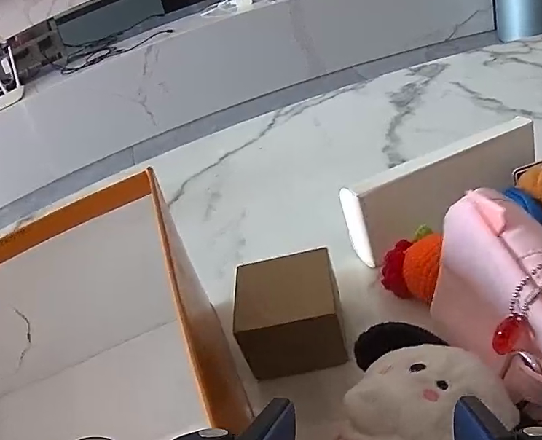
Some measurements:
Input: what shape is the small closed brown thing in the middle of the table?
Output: roughly a cube
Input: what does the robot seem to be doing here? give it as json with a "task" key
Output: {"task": "picking up or sorting items on a table, maybe into the open box"}
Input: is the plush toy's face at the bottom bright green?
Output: no, it's white or cream
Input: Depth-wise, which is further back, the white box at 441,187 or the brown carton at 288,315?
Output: the white box
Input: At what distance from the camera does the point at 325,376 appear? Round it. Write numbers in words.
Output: twelve inches
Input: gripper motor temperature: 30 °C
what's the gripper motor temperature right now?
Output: the gripper motor is at 30 °C.
